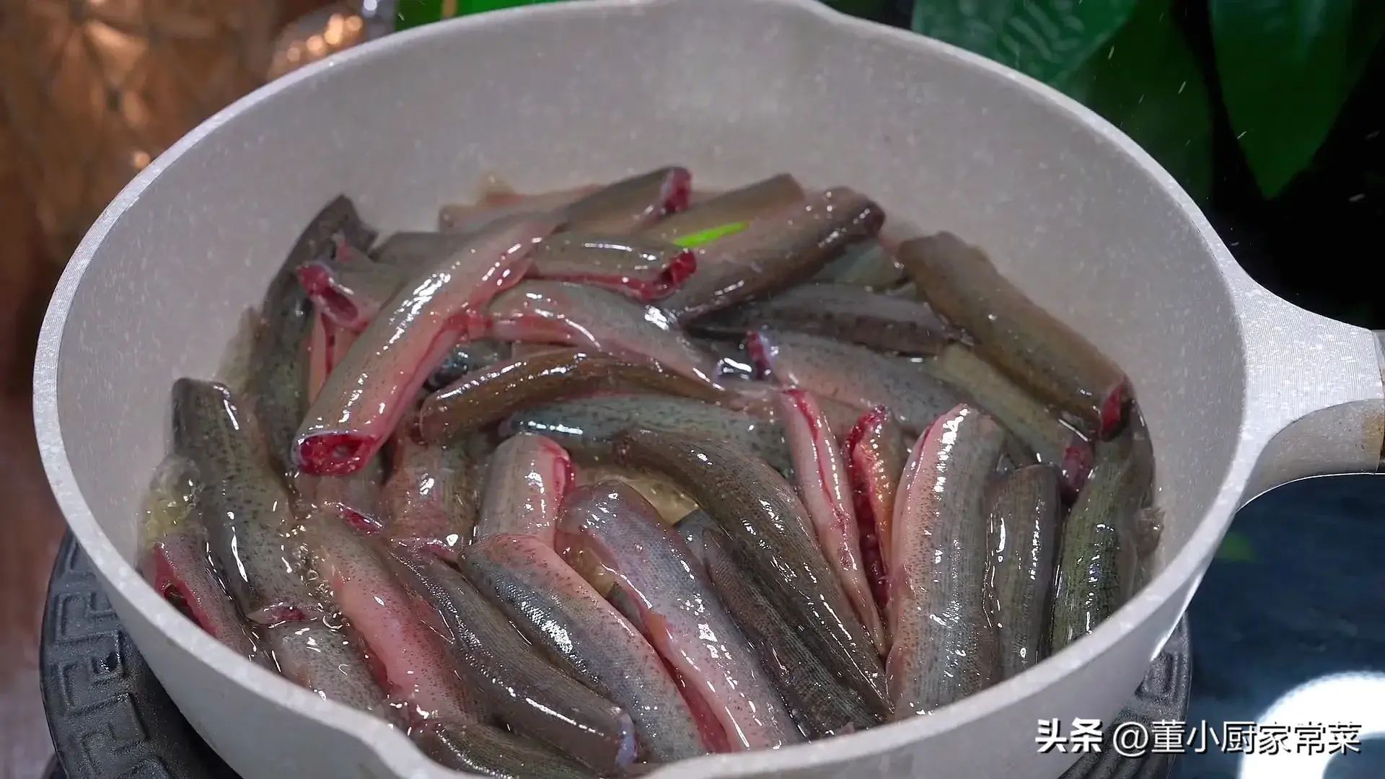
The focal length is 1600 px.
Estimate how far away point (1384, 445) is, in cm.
29.8
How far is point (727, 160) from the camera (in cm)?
43.3
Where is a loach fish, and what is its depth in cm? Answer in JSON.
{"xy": [567, 261], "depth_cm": 38.0}
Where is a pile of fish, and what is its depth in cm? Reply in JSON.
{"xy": [648, 473], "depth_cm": 34.7}
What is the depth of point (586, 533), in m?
0.33
